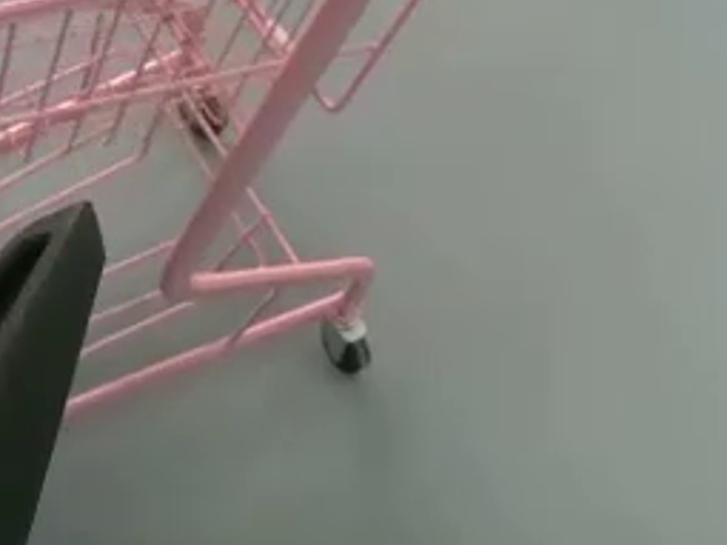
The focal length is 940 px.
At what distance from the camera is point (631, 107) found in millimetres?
1476

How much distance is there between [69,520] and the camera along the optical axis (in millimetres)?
1019

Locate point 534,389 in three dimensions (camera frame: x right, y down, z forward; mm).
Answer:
(222, 153, 1215)

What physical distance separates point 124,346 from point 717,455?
0.775 metres

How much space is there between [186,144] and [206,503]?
18.08 inches

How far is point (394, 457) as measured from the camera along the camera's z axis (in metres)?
1.130

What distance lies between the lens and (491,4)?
1479 millimetres

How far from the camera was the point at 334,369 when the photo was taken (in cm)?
115.5

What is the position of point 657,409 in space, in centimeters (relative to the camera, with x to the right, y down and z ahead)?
(39.3, 18.4, 124.6)

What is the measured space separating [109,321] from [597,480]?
0.630 m

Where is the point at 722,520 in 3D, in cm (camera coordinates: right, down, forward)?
(46.2, 32.0, 119.7)

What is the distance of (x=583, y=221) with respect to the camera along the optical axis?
4.438ft

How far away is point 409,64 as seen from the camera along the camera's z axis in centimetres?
138.4

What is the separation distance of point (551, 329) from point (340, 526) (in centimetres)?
39.5

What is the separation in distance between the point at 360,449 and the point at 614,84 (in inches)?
29.29

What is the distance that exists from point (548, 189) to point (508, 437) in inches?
15.10

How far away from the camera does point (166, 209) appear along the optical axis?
1.191m

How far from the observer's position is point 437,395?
1177mm
